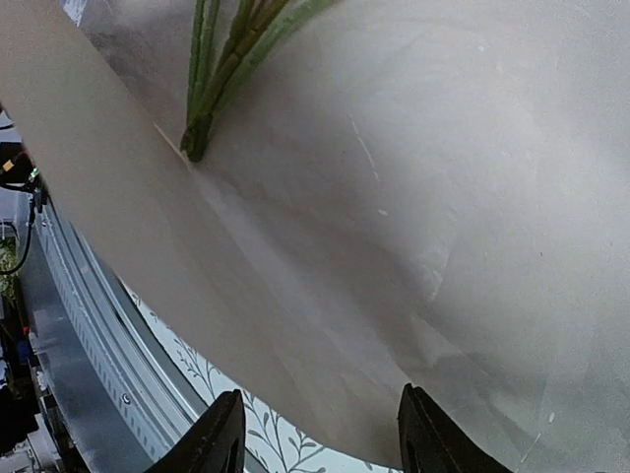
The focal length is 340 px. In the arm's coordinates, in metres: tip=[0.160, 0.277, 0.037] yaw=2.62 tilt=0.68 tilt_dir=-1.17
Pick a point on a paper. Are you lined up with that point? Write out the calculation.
Paper: at (401, 212)
Where the gripper would land if it went straight down: (362, 370)
Error right in the picture ≈ 0.014 m
Error up in the picture ≈ 0.058 m
Picture right, in the arm's axes = (cos(yaw), sin(yaw)) = (cos(2.62), sin(2.62)) = (-0.867, 0.498)
Picture up, in the arm's axes = (-sin(yaw), cos(yaw)) = (-0.498, -0.867)
Move = error right × picture right + error up × picture up = 0.014 × (-0.867, 0.498) + 0.058 × (-0.498, -0.867) = (-0.041, -0.043) m
Target = tip + move = (0.160, 0.277) + (-0.041, -0.043) = (0.119, 0.234) m
Distance to move = √((-0.041)² + (-0.043)²) = 0.059 m
Lined up (within 0.02 m)? 0.059 ≥ 0.02, so no
